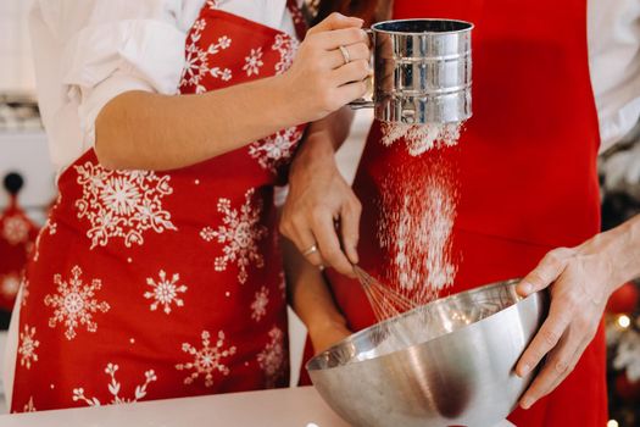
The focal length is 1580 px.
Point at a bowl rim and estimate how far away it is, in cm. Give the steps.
Location: (407, 312)
Opposite edges: (305, 364), (544, 290)
Span in pixels = √((544 - 305)² + (364 - 290)²) = 250 px
Actual span ≈ 25.2 cm
Depth = focal length · actual span / span in pixels = 1580 · 25.2 / 250 = 159.3 cm
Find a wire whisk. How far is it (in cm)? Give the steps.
Location: (383, 297)
Opposite edges: (354, 271), (402, 312)
Span in pixels = √((402 - 354)² + (312 - 271)²) = 63 px
Actual span ≈ 7.2 cm
Depth = focal length · actual span / span in pixels = 1580 · 7.2 / 63 = 180.6 cm
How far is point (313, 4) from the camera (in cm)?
179.1
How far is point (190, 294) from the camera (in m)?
1.731
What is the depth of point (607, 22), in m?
1.638
